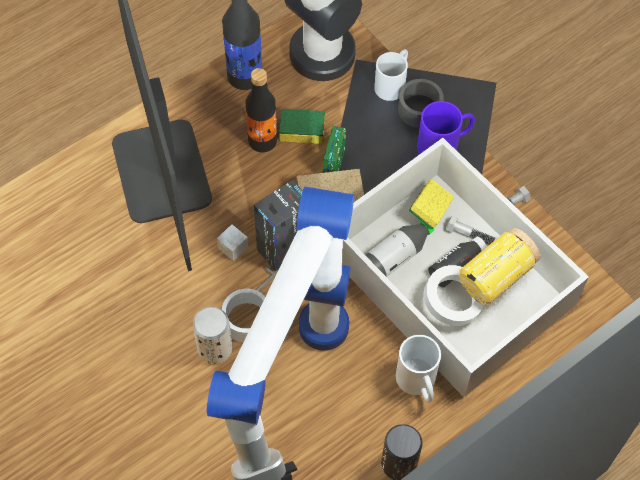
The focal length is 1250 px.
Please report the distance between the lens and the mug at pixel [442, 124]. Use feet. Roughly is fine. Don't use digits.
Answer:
nine feet
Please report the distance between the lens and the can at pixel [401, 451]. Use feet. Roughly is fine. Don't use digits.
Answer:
seven feet
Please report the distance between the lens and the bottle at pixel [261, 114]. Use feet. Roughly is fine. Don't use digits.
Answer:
eight feet
